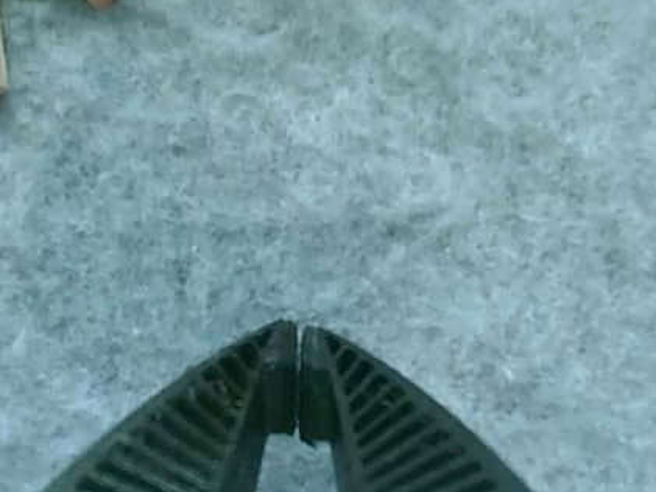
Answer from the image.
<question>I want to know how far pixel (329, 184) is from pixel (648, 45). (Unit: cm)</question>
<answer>7.0cm</answer>
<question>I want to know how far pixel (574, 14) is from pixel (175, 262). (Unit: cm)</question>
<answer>9.6cm</answer>
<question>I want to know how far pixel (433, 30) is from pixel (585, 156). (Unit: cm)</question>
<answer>4.0cm</answer>
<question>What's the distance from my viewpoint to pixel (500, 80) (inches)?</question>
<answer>5.5in</answer>
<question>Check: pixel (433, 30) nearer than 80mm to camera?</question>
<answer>no</answer>
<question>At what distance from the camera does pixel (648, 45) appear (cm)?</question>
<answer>13.8cm</answer>
